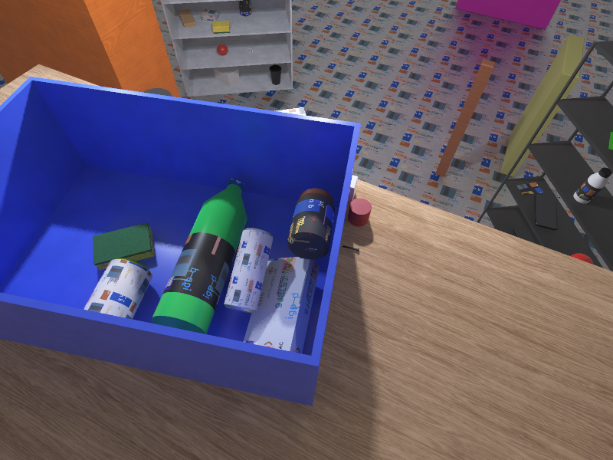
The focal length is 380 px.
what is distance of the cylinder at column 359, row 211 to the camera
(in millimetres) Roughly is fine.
756 mm

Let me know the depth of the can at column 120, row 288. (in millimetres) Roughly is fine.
618 mm

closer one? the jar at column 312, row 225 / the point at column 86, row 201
The jar at column 312, row 225

